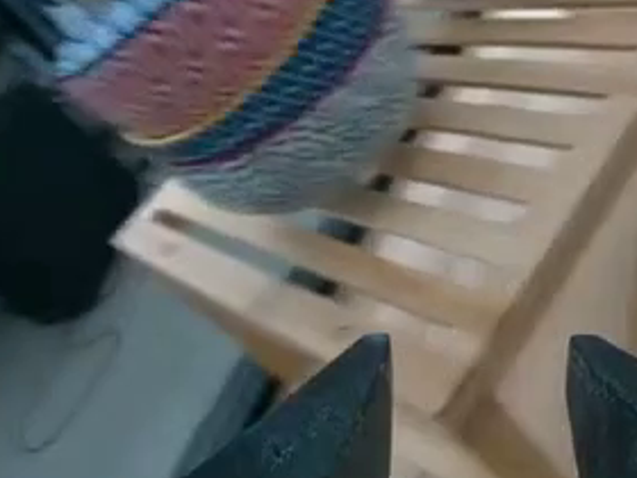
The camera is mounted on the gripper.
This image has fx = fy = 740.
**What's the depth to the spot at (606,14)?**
From the lens, the spot at (606,14) is about 295 mm away.

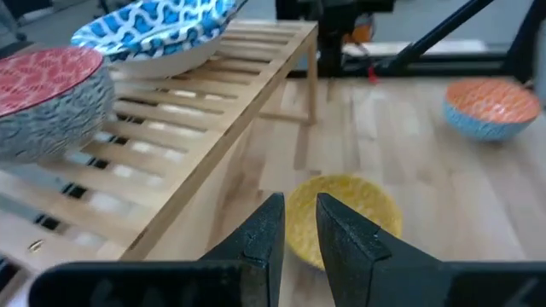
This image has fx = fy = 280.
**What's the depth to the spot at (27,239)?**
From the lens, the spot at (27,239) is about 166 mm away.

